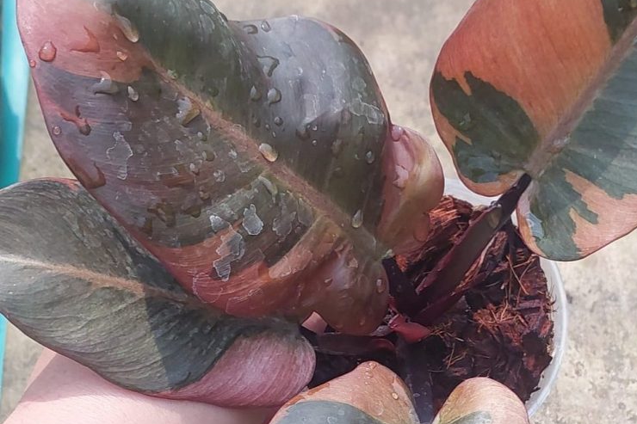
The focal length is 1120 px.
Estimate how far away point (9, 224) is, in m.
0.295
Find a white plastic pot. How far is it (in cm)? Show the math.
Location: (555, 306)
Edge pixels: (458, 179), (558, 374)
Size in pixels = sqrt((558 - 458)^2 + (374 - 179)^2) = 219 px
Real size ≈ 7.5 cm
Depth = focal length * real size / size in pixels = 1120 * 7.5 / 219 = 38.4 cm
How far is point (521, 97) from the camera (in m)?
0.311
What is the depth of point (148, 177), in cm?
27.5
